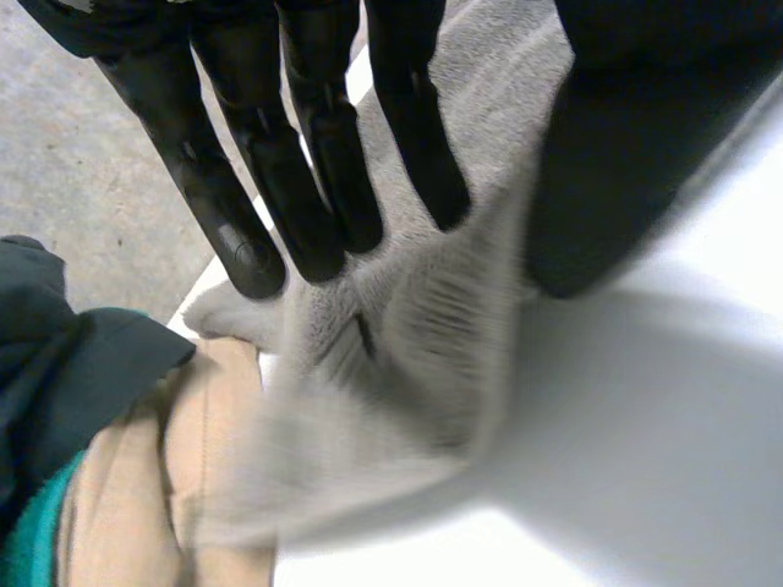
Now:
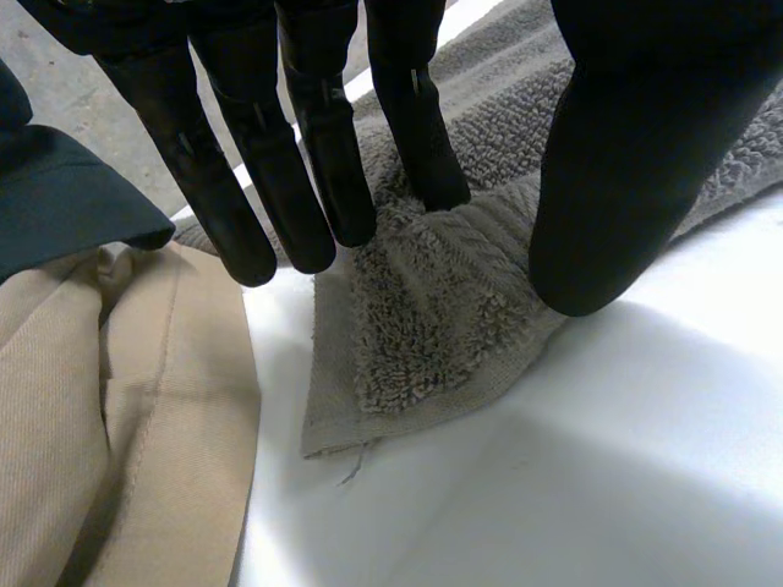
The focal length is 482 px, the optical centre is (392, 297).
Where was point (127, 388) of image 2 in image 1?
[184, 501]
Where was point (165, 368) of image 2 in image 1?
[208, 477]
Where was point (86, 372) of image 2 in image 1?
[154, 500]
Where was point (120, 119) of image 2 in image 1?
[147, 190]
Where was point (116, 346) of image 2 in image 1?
[173, 466]
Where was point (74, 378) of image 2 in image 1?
[147, 509]
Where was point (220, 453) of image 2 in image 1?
[253, 539]
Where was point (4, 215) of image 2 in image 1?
[75, 396]
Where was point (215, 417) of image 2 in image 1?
[247, 510]
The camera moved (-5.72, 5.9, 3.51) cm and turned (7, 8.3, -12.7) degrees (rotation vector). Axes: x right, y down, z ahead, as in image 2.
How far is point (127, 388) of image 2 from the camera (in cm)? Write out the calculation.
Same point in image 1: (184, 501)
Lens distortion: small
Without the rotation = (184, 501) rotated by (-7, -8.3, 12.7) degrees = (25, 528)
Shift in y = 528 - 388 = 140 px
Pixels from centre = 528 - 297 = 231 px
Depth = (focal length · move down - pixels from centre · move ahead) / shift = (482 · 5.9 - 231 · 3.51) / 140 = (2843.8 - 810.81) / 140 = 2032.99 / 140 = 14.5 cm
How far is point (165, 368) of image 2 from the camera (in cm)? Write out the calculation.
Same point in image 1: (208, 477)
Lens distortion: small
Without the rotation = (208, 477) rotated by (-7, -8.3, 12.7) degrees = (62, 504)
Shift in y = 504 - 368 = 136 px
Pixels from centre = 504 - 297 = 207 px
Depth = (focal length · move down - pixels from centre · move ahead) / shift = (482 · 5.9 - 207 · 3.51) / 136 = (2843.8 - 726.57) / 136 = 2117.23 / 136 = 15.6 cm
